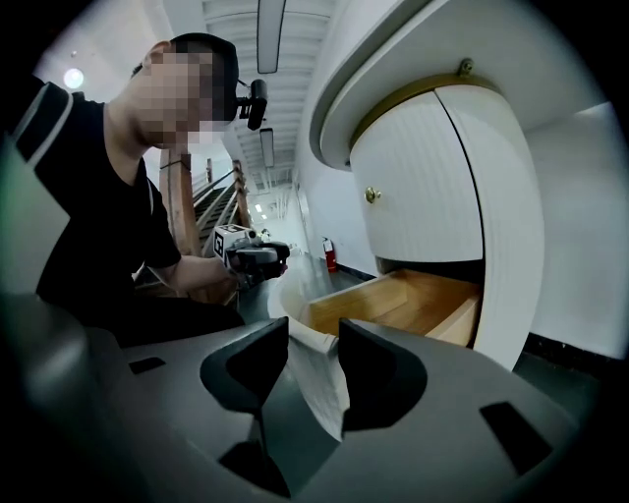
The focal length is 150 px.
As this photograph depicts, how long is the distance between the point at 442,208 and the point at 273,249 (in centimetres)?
28.1

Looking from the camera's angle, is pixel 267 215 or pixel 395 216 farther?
pixel 267 215

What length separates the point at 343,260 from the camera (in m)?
1.973

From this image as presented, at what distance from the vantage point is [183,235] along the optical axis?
688mm

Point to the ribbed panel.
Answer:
(317, 378)

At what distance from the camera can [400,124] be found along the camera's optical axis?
5.90 inches

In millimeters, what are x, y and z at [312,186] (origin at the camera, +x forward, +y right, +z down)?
(2617, -29, -1150)

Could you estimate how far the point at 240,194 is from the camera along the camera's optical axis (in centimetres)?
293.6

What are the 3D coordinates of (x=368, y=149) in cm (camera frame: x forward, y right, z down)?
(21.7, 9.2, -16.8)

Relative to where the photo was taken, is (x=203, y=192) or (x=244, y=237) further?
(x=203, y=192)

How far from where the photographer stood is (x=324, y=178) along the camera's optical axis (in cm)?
191.2

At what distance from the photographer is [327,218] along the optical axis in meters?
2.203

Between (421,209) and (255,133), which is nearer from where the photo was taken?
(421,209)

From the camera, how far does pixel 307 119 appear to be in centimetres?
196.6

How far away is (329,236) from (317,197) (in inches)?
27.28

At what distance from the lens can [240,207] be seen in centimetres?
289.4

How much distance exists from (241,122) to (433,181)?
325.0 centimetres

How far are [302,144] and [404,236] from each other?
318.9 centimetres
